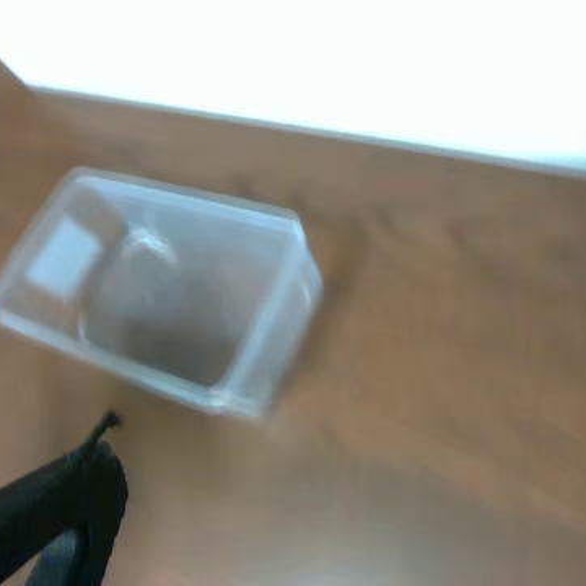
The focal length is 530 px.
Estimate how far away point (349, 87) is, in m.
0.582
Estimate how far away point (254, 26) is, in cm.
55.2
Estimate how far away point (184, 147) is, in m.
0.729
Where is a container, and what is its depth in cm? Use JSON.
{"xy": [160, 279], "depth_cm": 63.5}
